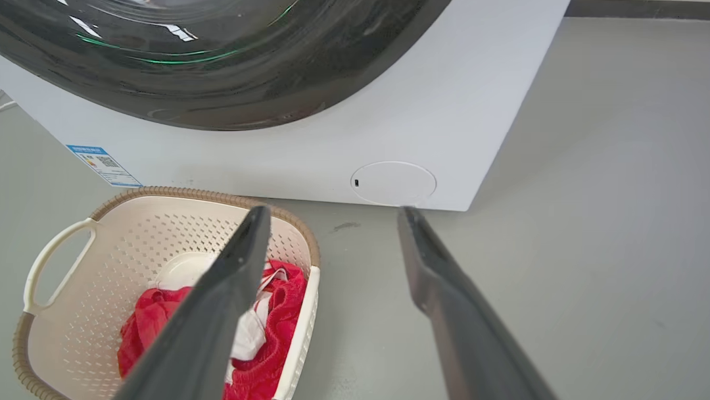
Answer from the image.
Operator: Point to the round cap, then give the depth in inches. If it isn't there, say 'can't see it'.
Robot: x=393, y=183, 18.0 inches
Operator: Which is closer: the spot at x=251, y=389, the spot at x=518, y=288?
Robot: The spot at x=251, y=389.
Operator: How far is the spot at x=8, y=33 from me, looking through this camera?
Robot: 10.4 inches.
